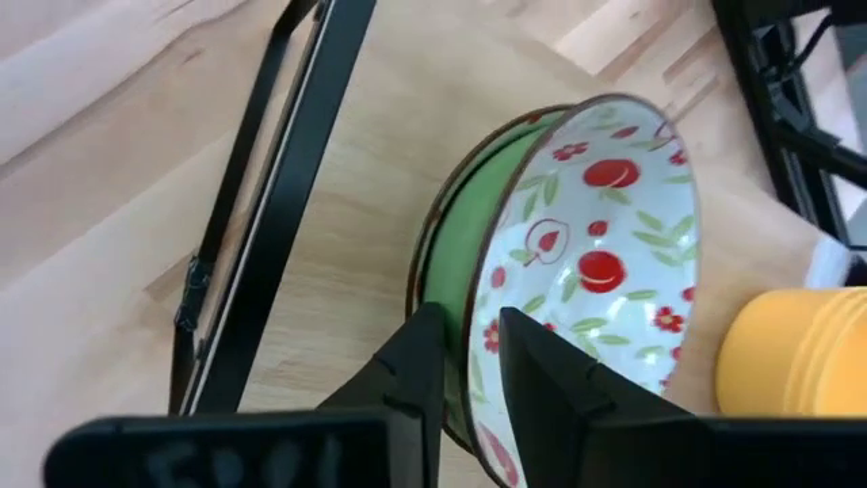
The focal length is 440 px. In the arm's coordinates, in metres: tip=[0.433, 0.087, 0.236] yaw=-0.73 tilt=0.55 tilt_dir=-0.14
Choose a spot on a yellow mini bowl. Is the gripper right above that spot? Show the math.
Yellow mini bowl: at (799, 355)
Where the gripper would land: (378, 287)
Gap right in the picture ≈ 0.214 m
Gap up in the picture ≈ -0.043 m
Picture right, in the arm's axes = (cos(yaw), sin(yaw)) = (cos(-0.73), sin(-0.73)) = (0.745, -0.667)
Picture up, in the arm's axes = (-sin(yaw), cos(yaw)) = (0.667, 0.745)
Move = gap right · picture right + gap up · picture up = 0.214 · (0.745, -0.667) + (-0.043) · (0.667, 0.745) = (0.131, -0.175) m
Target = tip + move = (0.433, 0.087) + (0.131, -0.175) = (0.564, -0.088) m
Length of the move = √(0.131² + (-0.175)²) = 0.219 m
Lined up (within 0.02 m)? 0.219 ≥ 0.02, so no
